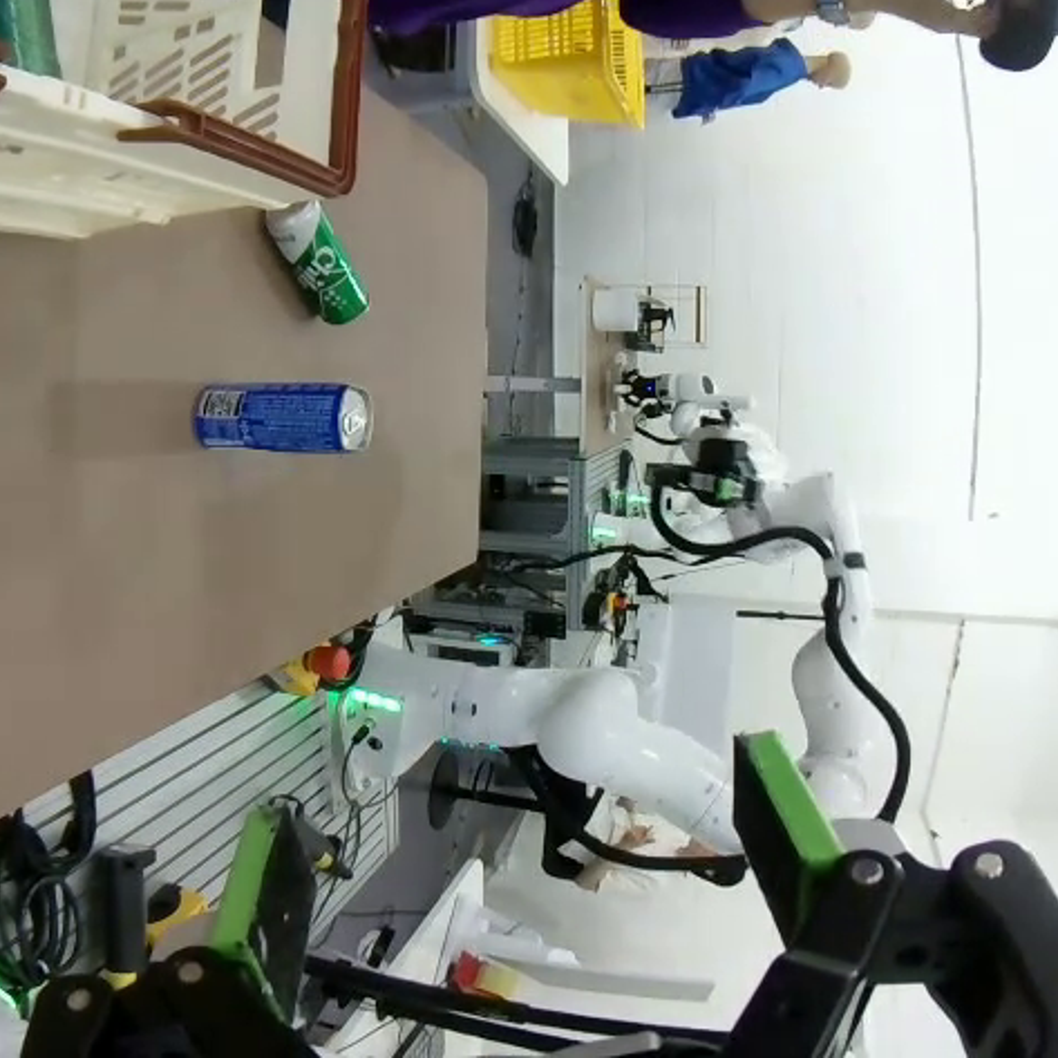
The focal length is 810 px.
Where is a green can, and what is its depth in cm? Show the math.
Pixel: (318, 260)
Edges: (292, 274), (344, 248)
Apparent span = √((344 - 292)² + (274 - 248)²) = 58 px
Real span ≈ 5.2 cm
Distance from the camera = focal length · real span / apparent span = 810 · 5.2 / 58 = 72.6 cm
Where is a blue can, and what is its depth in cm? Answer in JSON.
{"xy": [285, 414], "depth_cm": 56.9}
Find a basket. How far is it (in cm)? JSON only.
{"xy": [99, 119], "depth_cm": 23.6}
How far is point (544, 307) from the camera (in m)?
4.384
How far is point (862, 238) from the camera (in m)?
3.707
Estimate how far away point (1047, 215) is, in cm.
325.7
